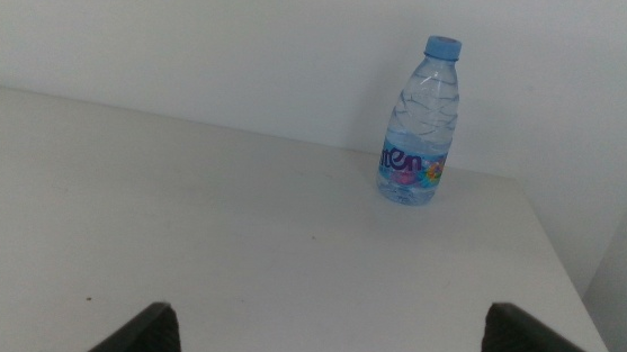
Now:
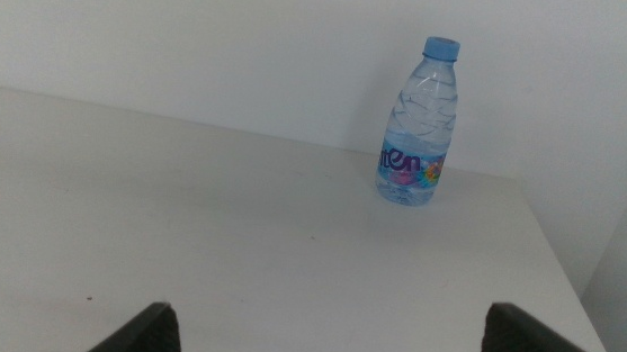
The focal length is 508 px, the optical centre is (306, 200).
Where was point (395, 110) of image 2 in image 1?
[396, 110]
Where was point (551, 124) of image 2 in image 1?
[552, 123]
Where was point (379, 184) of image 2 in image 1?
[380, 184]
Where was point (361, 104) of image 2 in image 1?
[362, 103]
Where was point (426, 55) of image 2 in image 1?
[427, 54]
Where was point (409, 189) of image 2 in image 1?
[410, 189]
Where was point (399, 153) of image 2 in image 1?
[400, 153]
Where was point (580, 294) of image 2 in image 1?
[581, 294]
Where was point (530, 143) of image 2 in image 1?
[532, 142]
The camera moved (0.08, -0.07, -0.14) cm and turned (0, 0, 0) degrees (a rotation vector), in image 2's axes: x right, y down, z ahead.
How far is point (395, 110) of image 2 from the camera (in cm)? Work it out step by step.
In image 1: (396, 110)
Lens distortion: small
With the camera's turn undone = (396, 110) rotated by (0, 0, 0) degrees = (396, 110)
Disparity in x = 396 - 395 = 1 px, too small to triangulate
Estimated depth ~ 51.7 cm
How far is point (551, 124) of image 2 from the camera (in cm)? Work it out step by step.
In image 1: (552, 123)
Lens distortion: small
With the camera's turn undone = (552, 123) rotated by (0, 0, 0) degrees = (552, 123)
Disparity in x = 552 - 551 = 1 px, too small to triangulate
Estimated depth ~ 60.6 cm
